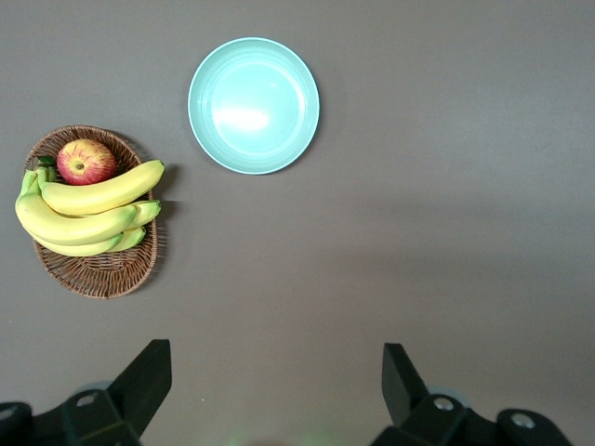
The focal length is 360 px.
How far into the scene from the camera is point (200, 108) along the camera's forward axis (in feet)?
1.801

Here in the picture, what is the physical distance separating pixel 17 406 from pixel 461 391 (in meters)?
0.718

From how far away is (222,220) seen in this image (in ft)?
1.964

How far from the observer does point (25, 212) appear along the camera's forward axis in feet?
1.648

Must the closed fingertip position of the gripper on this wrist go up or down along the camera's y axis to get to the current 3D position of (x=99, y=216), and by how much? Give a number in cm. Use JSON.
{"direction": "up", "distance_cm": 7.8}

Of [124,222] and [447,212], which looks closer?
[124,222]

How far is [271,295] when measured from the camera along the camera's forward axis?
623mm

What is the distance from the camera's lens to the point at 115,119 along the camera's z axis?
0.568 meters

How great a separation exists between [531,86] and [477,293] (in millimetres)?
342

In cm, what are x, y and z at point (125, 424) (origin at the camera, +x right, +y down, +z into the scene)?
(-4.3, 4.8, 8.7)

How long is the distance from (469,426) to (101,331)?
69.0 cm

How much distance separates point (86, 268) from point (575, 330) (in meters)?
0.854

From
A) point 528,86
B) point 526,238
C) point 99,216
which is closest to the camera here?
point 99,216

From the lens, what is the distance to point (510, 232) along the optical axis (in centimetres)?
59.7

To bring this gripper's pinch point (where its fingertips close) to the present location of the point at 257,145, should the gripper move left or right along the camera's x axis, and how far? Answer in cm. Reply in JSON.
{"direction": "left", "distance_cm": 5.8}

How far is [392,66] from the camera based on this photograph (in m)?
0.548

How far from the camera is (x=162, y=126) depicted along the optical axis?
57.0 centimetres

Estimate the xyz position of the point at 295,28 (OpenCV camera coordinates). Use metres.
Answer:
(-0.008, -0.299, 0.539)

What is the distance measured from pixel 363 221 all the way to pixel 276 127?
0.678 feet

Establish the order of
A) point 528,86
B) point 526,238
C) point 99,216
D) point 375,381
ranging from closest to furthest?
1. point 99,216
2. point 528,86
3. point 526,238
4. point 375,381

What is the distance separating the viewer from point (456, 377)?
25.64 inches

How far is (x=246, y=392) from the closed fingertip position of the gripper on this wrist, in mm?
562

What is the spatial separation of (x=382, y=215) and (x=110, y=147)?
44.3 cm

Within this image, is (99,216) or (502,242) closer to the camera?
(99,216)

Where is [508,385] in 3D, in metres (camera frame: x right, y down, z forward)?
(0.380, 0.289, 0.653)

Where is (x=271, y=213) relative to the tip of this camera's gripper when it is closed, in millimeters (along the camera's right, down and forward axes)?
(-37, -85, 431)

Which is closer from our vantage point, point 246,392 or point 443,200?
point 443,200
